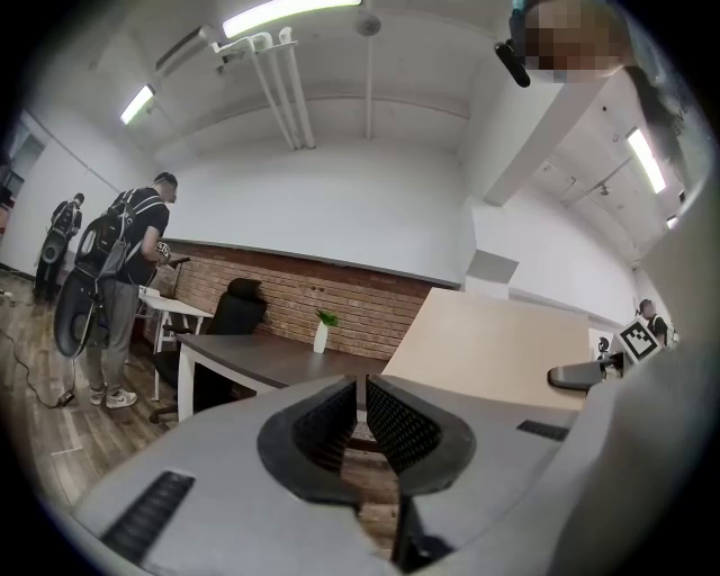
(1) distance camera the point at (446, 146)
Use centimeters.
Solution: 155.6
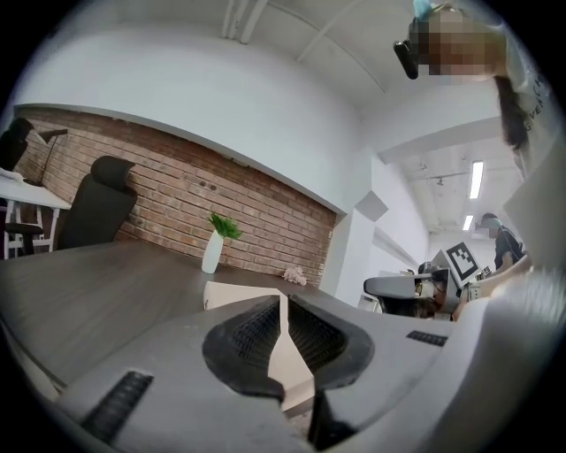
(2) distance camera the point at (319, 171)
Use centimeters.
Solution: 102.7
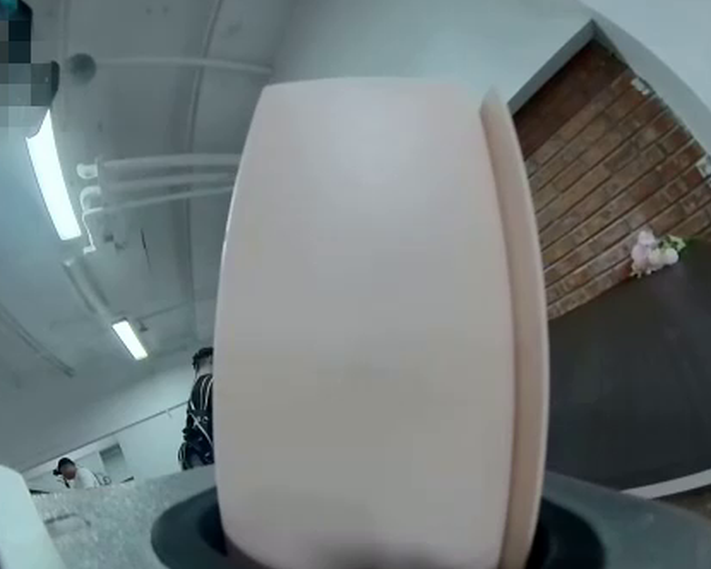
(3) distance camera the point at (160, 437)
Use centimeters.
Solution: 315.0
